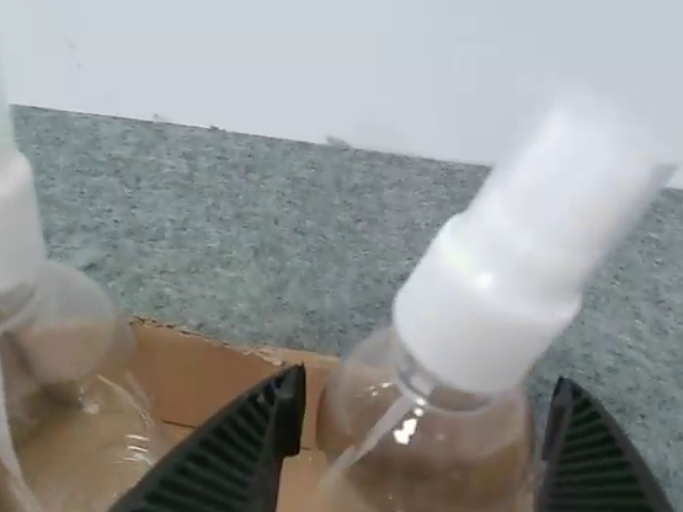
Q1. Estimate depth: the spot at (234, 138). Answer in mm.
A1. Depth: 431 millimetres.

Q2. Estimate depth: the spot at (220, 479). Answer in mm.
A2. Depth: 86 millimetres.

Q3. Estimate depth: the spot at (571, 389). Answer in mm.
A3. Depth: 113 millimetres.

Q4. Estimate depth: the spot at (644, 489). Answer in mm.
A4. Depth: 82 millimetres.

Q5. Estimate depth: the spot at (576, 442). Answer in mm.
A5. Depth: 95 millimetres.

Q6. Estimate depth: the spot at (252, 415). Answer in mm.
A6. Depth: 102 millimetres.

